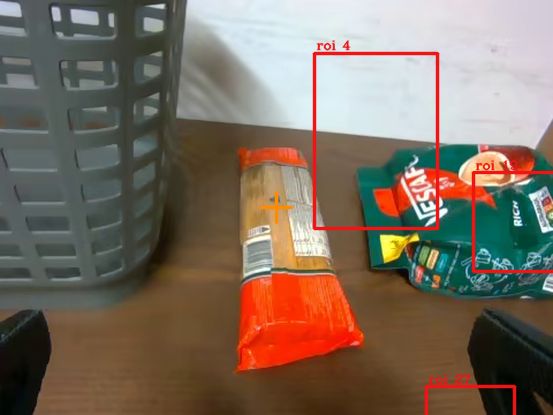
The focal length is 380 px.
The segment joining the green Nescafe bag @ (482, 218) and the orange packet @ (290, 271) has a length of 0.182 m.
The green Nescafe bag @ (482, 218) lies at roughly 0.338 m from the camera.
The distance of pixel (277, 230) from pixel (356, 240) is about 0.105 m.
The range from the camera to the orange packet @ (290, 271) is 0.302 m.
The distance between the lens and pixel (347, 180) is 0.509 m.
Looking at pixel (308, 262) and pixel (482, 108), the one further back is pixel (482, 108).
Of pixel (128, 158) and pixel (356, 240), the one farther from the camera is pixel (356, 240).
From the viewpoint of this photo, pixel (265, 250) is 0.321 m away.
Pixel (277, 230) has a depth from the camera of 0.344 m.
